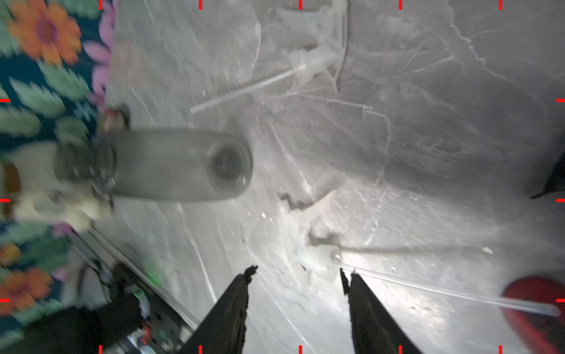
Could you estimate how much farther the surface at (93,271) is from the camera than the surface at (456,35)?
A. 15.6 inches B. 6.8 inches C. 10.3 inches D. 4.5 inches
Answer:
C
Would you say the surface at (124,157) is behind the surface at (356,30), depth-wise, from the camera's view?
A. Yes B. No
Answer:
B
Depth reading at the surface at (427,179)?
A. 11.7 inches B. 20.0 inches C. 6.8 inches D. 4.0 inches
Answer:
C
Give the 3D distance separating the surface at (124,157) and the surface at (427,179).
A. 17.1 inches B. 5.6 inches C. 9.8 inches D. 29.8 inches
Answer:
C
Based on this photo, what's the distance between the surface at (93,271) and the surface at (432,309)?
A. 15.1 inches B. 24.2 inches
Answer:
B
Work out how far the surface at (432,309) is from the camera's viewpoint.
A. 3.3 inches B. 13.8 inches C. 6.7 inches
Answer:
C
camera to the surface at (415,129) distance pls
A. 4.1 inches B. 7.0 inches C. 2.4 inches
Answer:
B
